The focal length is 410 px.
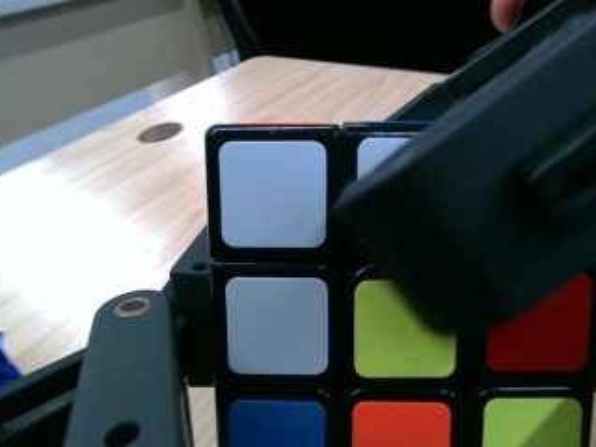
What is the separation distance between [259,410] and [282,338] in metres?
0.015

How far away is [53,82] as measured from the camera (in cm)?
141.9

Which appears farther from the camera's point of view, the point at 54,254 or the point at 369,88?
the point at 369,88

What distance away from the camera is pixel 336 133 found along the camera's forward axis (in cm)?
6.8

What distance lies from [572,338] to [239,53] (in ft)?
4.983

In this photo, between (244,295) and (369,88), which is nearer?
(244,295)

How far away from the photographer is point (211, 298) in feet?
0.258

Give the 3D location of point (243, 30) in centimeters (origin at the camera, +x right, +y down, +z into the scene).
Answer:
(-17.0, -60.9, 129.5)

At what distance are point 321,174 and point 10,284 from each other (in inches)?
11.97

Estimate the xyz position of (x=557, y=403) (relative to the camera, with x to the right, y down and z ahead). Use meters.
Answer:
(0.045, 0.032, 0.066)

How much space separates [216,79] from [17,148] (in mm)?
1177

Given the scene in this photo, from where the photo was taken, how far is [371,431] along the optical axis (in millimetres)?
71

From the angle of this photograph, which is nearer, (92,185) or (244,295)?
(244,295)

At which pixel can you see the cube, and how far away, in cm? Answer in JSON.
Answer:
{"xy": [278, 298], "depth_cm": 7.2}

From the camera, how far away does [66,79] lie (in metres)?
1.444

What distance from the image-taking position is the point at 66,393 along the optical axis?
0.070m

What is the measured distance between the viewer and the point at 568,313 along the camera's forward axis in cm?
6.4

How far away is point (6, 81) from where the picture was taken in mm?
1323
